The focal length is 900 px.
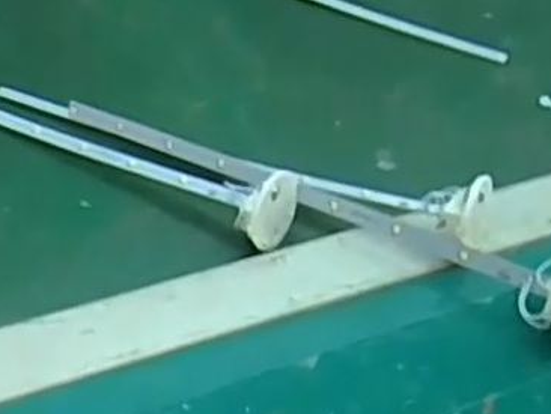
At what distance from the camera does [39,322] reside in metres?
0.390

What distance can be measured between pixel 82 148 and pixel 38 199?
4.2cm

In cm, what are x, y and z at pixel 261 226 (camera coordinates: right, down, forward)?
(-0.7, 0.9, 42.8)

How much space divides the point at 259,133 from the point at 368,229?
11.0 cm

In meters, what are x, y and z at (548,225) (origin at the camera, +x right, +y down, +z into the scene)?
(0.133, 0.009, 0.452)

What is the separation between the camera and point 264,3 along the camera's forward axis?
2.044 ft

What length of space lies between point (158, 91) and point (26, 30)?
122 millimetres

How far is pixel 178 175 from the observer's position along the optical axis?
469 mm

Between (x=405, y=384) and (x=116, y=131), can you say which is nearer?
(x=405, y=384)

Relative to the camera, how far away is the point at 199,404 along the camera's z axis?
0.365m

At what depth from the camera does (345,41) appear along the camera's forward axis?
23.21 inches

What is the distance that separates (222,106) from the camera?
0.538 m

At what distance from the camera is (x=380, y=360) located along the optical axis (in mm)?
387

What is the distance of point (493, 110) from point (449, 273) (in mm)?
155

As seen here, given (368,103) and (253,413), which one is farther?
(368,103)

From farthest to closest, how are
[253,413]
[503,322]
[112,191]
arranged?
[112,191] → [503,322] → [253,413]

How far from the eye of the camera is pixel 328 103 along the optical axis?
54.1 cm

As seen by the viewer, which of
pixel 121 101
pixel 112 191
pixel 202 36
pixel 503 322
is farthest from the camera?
pixel 202 36

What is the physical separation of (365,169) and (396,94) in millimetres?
73

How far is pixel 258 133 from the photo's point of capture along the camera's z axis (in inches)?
20.44

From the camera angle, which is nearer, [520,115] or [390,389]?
[390,389]

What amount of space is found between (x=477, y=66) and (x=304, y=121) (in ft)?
0.420

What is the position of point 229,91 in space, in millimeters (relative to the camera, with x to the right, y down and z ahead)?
(-28, -71, 549)
